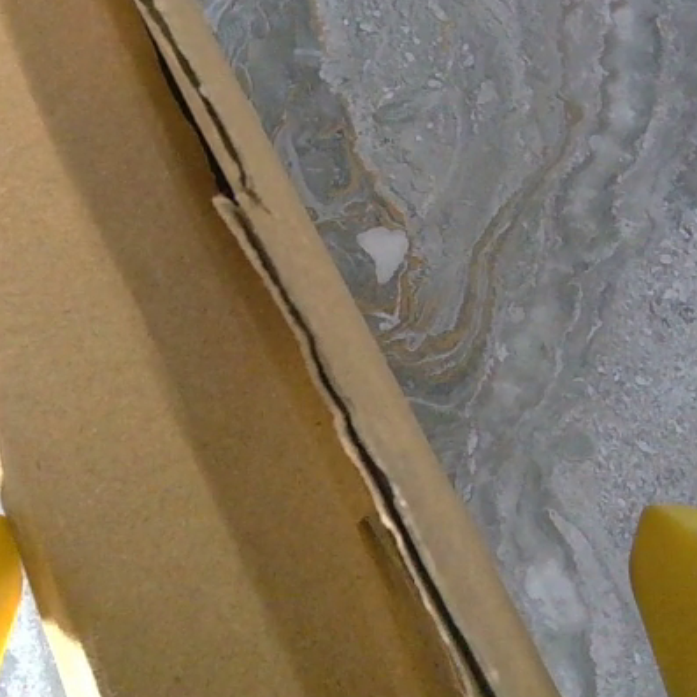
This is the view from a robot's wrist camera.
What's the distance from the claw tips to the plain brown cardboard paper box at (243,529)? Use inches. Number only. 0.7
